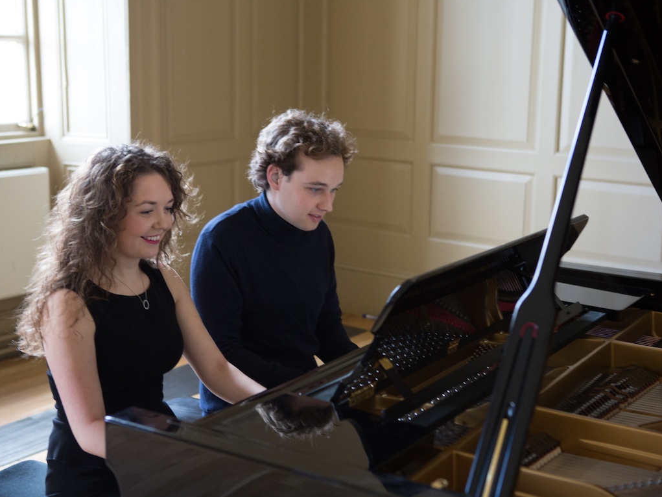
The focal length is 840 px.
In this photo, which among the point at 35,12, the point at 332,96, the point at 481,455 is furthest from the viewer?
the point at 332,96

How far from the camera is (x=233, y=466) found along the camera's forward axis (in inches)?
47.2

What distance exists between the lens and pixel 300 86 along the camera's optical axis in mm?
4959

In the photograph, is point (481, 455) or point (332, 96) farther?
point (332, 96)

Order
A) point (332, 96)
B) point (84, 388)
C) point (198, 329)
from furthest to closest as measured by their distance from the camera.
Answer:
1. point (332, 96)
2. point (198, 329)
3. point (84, 388)

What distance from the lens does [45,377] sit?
3.79 metres

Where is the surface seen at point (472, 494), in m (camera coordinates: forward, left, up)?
(1.09, -0.19, -0.32)

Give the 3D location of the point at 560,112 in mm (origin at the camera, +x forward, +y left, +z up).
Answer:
(4089, -1128, 668)

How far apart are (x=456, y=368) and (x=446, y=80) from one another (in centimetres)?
303

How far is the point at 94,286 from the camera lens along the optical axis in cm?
176

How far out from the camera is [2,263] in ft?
12.8

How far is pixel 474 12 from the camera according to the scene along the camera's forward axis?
14.1 ft

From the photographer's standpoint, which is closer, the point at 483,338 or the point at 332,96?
the point at 483,338

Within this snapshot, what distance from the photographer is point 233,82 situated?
460cm

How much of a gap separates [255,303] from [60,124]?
2.47m

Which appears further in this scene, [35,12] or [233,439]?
[35,12]

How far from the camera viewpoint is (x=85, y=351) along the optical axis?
1.66m

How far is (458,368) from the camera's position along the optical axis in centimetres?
169

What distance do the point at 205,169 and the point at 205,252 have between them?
96.6 inches

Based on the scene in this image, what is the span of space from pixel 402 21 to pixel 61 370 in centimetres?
338

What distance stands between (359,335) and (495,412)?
3366 mm

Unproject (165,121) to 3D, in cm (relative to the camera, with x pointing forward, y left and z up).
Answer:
(425, 83, 64)

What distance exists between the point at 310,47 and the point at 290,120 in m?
2.86
